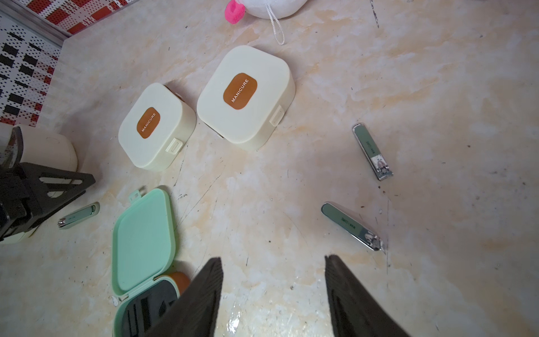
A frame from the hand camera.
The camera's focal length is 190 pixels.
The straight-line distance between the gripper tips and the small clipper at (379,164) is 145 mm.
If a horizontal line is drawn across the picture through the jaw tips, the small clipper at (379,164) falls above it.
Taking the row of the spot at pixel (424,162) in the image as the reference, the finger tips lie below it.
